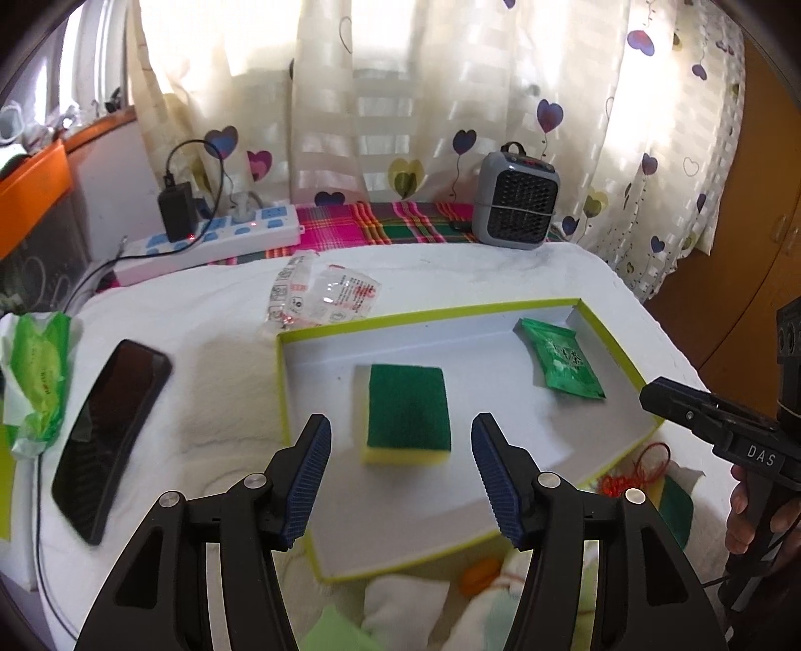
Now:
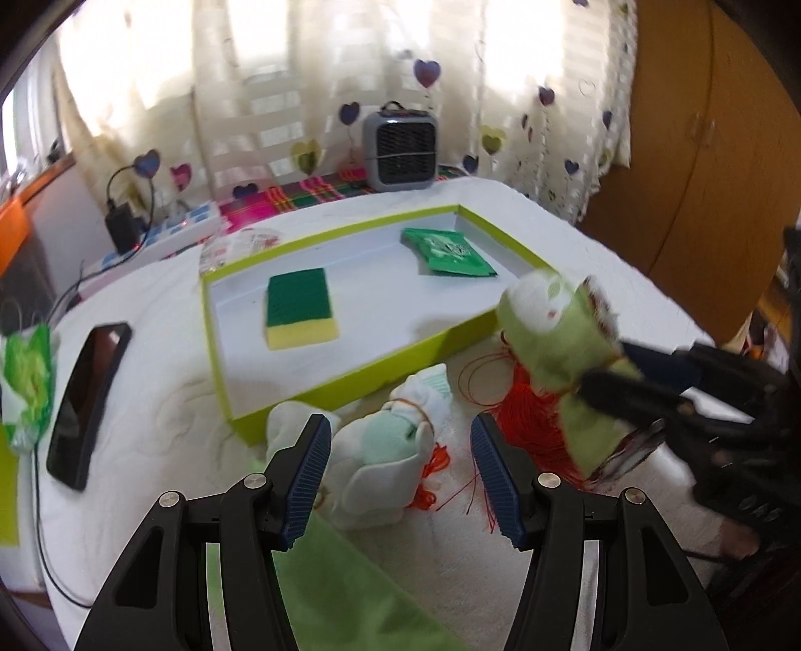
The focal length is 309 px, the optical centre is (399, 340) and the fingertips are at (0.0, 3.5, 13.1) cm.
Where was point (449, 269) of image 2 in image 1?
[567, 386]
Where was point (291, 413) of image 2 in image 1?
[403, 592]
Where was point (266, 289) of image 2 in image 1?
[361, 374]
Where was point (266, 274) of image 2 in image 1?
[360, 347]
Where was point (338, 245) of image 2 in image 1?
[450, 325]
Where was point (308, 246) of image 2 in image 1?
[417, 322]
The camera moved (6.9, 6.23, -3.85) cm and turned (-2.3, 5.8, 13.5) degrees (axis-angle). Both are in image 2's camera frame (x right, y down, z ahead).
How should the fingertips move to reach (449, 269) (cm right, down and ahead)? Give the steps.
Same point in image 1: (567, 386)
Lens distortion: too large to triangulate
Depth ≈ 26.9 cm
Right of the camera ≈ 4.5 cm
Down from the camera ≈ -6.3 cm
From the fingertips = (right, down, depth) − fingertips = (4.5, -6.3, 26.9) − (0.0, 3.5, 13.1) = (4.5, -9.8, 13.8) cm
Between the fingers? no
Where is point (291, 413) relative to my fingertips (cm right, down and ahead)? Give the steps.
Same point in image 1: (403, 592)
Lens distortion: too large to triangulate
Depth ≈ 13.9 cm
Right of the camera ≈ -5.2 cm
Down from the camera ≈ 3.5 cm
From the fingertips = (right, down, depth) − fingertips = (-5.2, 3.5, 13.9) − (0.0, 3.5, 13.1) = (-5.2, 0.0, 0.8) cm
Between the fingers? no
